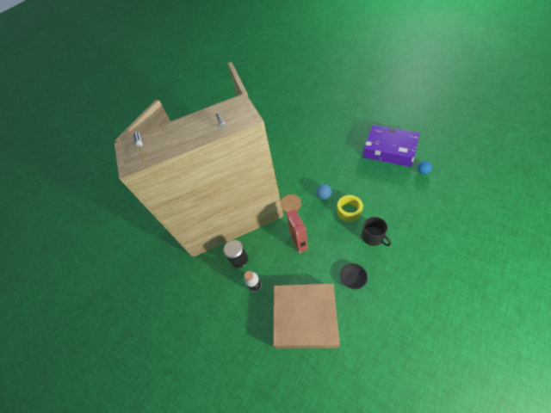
The can at (236,254) — depth?
[A] 56 centimetres
[B] 106 centimetres

[B]

Quick one: depth of point (518,391)?
[A] 22 centimetres
[B] 11 centimetres
[C] 43 centimetres
[D] 82 centimetres

[D]

Does the camera see the bowl at (353,276) at a greater distance than the coaster at (290,202)?
[A] Yes
[B] No

[B]

From this vantage point, how far off is the box at (391,145)?
[A] 83 centimetres
[B] 131 centimetres
[C] 52 centimetres

[B]

How long would a straight line from the bowl at (353,276) to the coaster at (290,202) be?
[A] 20 centimetres
[B] 29 centimetres
[C] 42 centimetres

[C]

Relative to the camera, is point (227,222) nearer than point (158,230)?
[A] Yes
[B] No

[A]

Estimate the true distance between point (139,130) and the box at (391,145).
[A] 53 centimetres
[B] 105 centimetres

[B]

